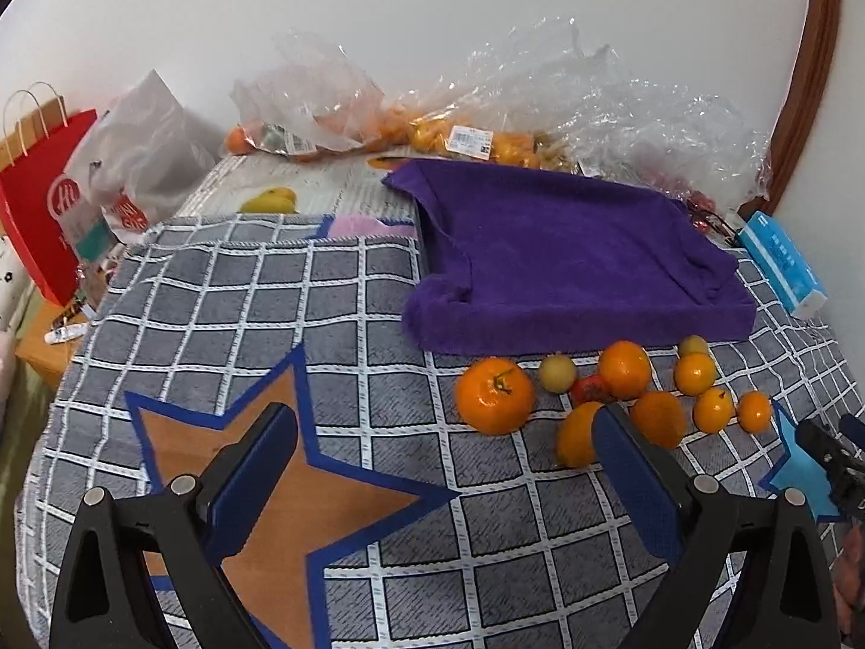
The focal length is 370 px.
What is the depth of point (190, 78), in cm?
39.1
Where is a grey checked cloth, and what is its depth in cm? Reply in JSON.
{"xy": [536, 566], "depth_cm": 14.3}
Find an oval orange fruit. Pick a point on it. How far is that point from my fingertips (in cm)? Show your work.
Where the fingertips would meet: at (445, 399), depth ≈ 13.1 cm
Oval orange fruit: at (493, 393), depth ≈ 18.3 cm
Ahead = object depth − fingertip depth = 18.3 − 13.1 = 5.2 cm
Right of the fingertips ≈ 2.4 cm
Down from the fingertips ≈ 1.1 cm
Distance = √(ahead² + right² + down²) = √(5.2² + 2.4² + 1.1²) = 5.8 cm
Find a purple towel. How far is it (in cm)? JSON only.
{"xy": [539, 261], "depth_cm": 30.9}
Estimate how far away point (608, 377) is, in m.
0.217
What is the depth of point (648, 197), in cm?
40.3
